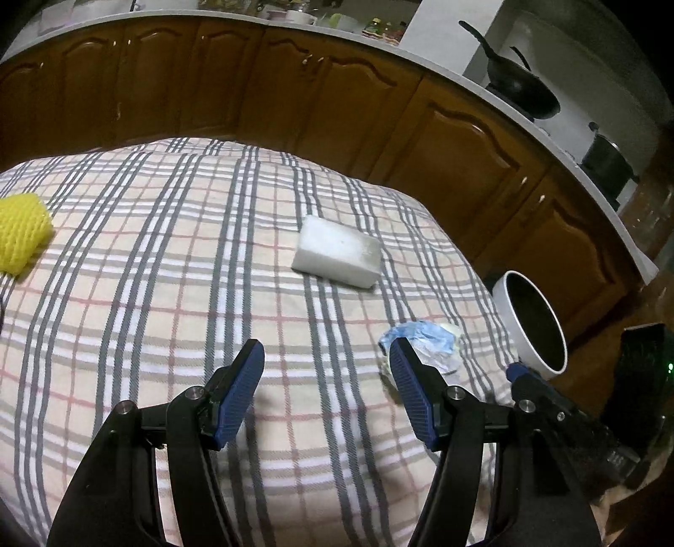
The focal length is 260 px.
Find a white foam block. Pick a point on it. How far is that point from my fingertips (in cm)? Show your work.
Where the fingertips would meet: at (323, 345), depth ≈ 13.1 cm
White foam block: at (333, 251), depth ≈ 22.3 cm
Forward = object depth − fingertip depth = 22.3 − 13.1 = 9.2 cm
Right of the fingertips ≈ 0.8 cm
Down from the fingertips ≈ -5.7 cm
Straight-line distance = √(forward² + right² + down²) = √(9.2² + 0.8² + (-5.7)²) = 10.9 cm
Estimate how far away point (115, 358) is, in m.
0.124
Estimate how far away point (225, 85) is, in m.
0.978
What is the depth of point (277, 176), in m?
0.310
